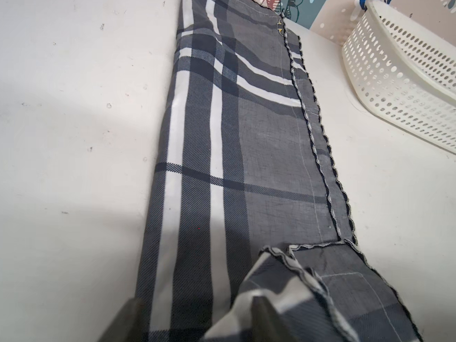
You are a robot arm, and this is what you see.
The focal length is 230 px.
The axial distance from the jaws to the dark grey plaid pillowcase is 121mm.
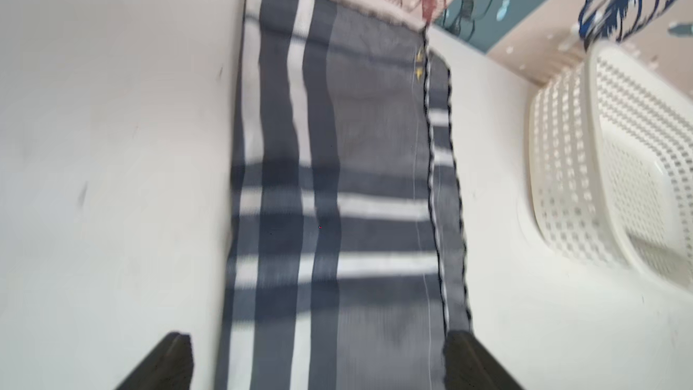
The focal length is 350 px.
The axial distance from the jaws to the dark grey plaid pillowcase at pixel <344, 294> is 126mm.
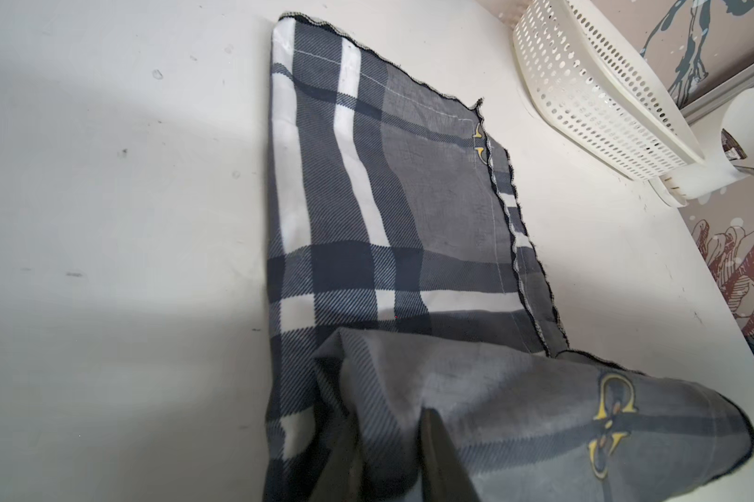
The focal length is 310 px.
The axial distance from the jaws to the dark grey plaid pillowcase at pixel <402, 250> is 96mm.
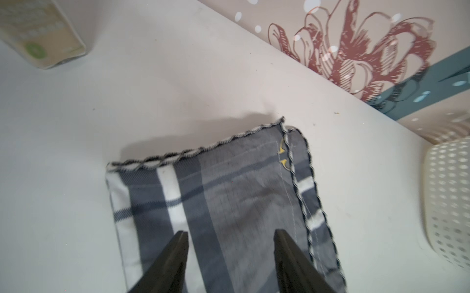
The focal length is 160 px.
The axial distance from the jaws to the dark grey plaid pillowcase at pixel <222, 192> is 74mm.
